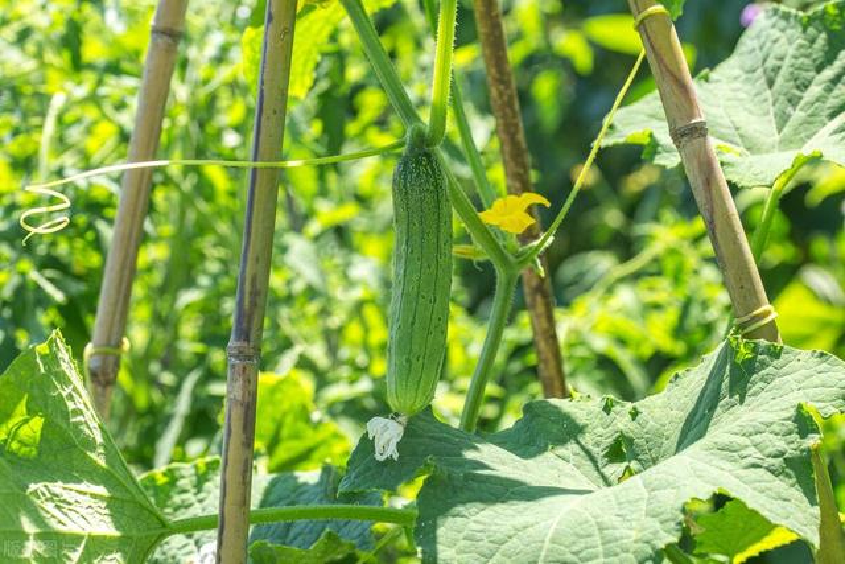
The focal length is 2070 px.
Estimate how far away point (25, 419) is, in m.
1.287
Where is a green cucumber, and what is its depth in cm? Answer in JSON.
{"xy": [419, 280], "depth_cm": 126.4}
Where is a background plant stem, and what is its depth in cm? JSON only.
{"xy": [301, 514], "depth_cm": 128.7}
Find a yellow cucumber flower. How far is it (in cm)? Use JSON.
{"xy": [512, 211], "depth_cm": 134.4}
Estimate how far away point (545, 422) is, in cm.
131.3
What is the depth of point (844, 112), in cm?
145.7
